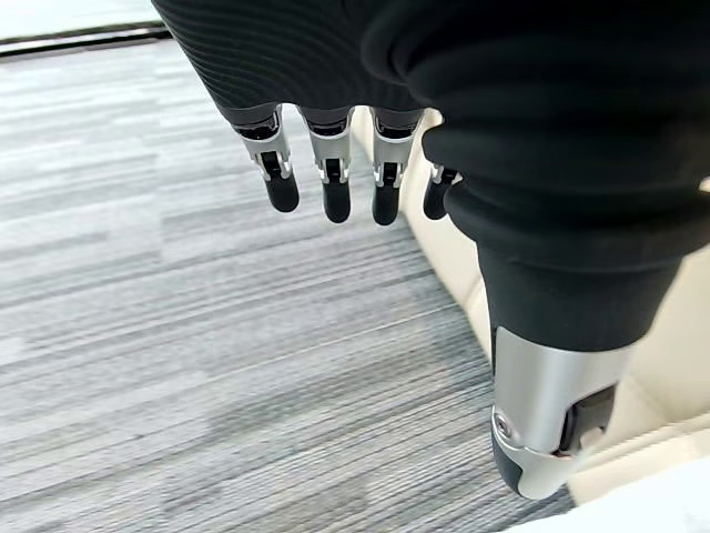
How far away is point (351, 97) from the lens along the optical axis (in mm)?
81

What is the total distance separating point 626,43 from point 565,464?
0.077 m

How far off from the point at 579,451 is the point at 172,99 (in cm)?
111.6

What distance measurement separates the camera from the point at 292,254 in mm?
599

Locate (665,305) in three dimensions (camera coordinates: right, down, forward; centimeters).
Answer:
(17.6, 1.2, 20.0)

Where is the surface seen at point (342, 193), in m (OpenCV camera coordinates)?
(-0.010, -0.048, 0.180)

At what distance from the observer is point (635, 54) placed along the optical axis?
39mm

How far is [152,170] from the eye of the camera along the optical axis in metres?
0.731

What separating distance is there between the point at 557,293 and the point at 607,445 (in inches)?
10.85

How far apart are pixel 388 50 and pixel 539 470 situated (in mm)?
91

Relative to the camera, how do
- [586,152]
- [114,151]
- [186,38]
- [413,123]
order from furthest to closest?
[114,151]
[413,123]
[186,38]
[586,152]

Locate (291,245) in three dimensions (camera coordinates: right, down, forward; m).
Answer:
(-0.126, -0.071, 0.611)

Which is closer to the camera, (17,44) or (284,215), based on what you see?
(284,215)

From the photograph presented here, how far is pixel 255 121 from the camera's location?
11.6cm

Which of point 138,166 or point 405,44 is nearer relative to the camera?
point 405,44

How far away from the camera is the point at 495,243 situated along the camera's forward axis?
6.2cm

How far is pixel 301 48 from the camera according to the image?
0.067 meters

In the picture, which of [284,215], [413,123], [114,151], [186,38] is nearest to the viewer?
[186,38]

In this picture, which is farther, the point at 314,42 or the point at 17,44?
the point at 17,44

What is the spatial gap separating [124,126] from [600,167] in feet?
3.457

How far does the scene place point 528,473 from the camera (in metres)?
0.081

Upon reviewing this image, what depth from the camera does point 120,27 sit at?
1067 millimetres
